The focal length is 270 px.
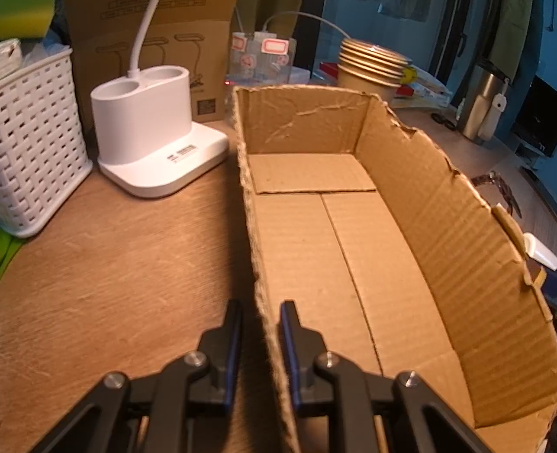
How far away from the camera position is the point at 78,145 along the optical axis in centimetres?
16.2

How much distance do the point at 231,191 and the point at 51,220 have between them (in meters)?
0.146

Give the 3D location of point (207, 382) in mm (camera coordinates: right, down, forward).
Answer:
(-21, 47, 68)

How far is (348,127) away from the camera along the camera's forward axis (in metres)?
0.222

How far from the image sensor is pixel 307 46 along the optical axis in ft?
1.600

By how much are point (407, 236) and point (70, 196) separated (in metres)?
0.262

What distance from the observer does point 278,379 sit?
7.0cm

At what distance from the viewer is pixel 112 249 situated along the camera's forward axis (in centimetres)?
14.2

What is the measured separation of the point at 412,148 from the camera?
0.544 ft

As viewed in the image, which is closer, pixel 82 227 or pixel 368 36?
pixel 82 227

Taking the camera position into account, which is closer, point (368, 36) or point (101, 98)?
point (101, 98)

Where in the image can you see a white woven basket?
[22, 153]

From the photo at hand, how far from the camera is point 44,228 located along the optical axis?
14.1 cm

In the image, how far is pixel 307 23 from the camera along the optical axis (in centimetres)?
44.6

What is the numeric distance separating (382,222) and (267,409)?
0.147m

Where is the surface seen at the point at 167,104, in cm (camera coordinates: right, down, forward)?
(-8.7, -10.0, 18.4)

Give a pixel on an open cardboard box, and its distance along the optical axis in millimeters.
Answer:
(454,222), 133 millimeters

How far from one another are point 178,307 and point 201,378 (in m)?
0.064

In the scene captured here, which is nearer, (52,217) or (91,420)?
(91,420)
